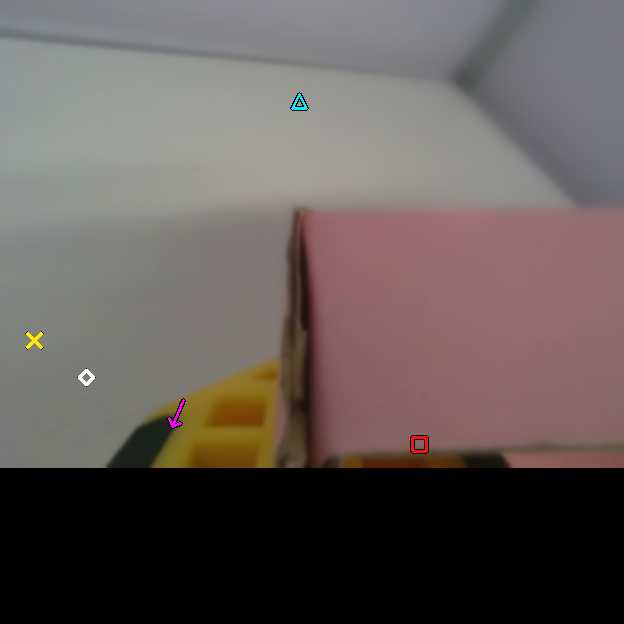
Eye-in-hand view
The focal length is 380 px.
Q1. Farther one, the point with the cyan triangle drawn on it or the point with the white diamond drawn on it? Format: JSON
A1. {"result": "point with the cyan triangle drawn on it"}

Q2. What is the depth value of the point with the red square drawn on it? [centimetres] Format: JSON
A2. {"result_cm": 4.9}

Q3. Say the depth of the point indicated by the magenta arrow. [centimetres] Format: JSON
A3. {"result_cm": 6.0}

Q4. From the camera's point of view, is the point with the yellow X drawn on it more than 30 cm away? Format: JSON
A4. {"result": false}

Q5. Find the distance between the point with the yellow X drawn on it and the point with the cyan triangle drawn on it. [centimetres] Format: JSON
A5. {"result_cm": 35.2}

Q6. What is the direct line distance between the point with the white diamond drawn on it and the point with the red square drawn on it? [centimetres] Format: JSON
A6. {"result_cm": 20.3}

